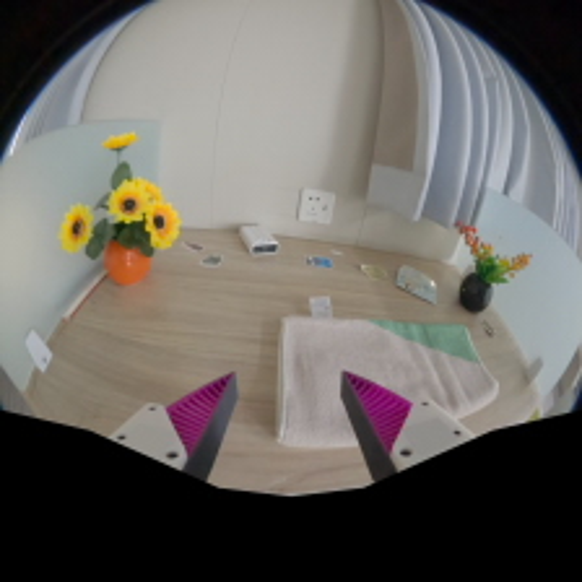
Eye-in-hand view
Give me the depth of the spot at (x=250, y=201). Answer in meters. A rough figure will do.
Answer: Around 0.55 m.
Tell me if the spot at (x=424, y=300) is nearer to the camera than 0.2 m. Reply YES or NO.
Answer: NO
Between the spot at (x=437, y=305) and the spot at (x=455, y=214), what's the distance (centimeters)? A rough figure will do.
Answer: Looks like 24 cm.
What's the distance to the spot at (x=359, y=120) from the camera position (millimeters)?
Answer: I'd estimate 422 mm.
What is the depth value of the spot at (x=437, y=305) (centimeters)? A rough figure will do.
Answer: Around 45 cm.
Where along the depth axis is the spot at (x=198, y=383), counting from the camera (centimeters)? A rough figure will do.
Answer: Approximately 23 cm.
